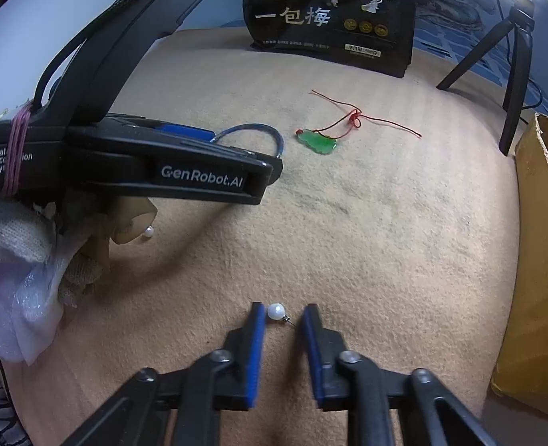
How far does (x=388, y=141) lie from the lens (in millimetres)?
178

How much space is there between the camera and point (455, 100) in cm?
21.4

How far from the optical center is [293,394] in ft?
0.33

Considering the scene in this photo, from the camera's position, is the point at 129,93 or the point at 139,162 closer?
the point at 139,162

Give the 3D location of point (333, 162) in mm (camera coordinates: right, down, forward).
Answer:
(43, -44, 172)

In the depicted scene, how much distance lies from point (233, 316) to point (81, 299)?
0.434 feet

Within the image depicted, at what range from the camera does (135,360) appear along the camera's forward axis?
0.383ft

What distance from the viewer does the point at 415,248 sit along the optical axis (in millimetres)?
130

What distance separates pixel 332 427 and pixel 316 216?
0.12m

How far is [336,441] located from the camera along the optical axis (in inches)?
3.28

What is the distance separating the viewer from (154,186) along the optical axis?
0.255ft

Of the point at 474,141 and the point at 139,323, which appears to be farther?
the point at 474,141

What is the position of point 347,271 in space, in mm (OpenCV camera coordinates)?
(41, 26, 130)

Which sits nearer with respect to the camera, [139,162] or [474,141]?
[139,162]

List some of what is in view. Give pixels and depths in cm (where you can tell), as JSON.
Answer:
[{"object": "pearl earring", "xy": [277, 311], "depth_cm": 11.8}, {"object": "cardboard box", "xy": [534, 247]}]

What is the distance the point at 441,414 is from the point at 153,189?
0.12 meters

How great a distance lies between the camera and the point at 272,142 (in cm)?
19.1

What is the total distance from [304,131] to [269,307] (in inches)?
5.59
